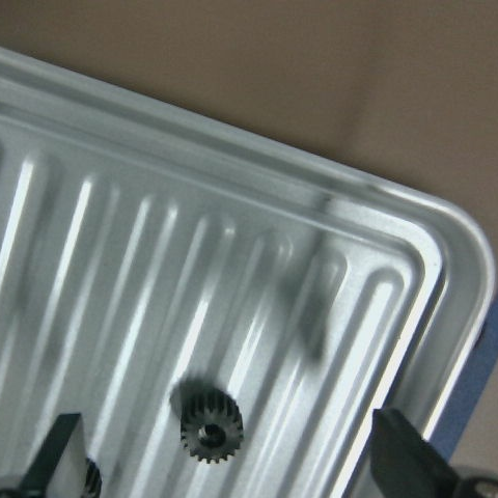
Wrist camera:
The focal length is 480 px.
horizontal and vertical gripper correction for the small dark toothed bearing gear at (211, 424):
Left: 0.4 cm; down: 0.3 cm
EE-frame delta to the ribbed silver metal tray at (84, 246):
Left: 4.8 cm; up: 5.8 cm; forward: 1.2 cm
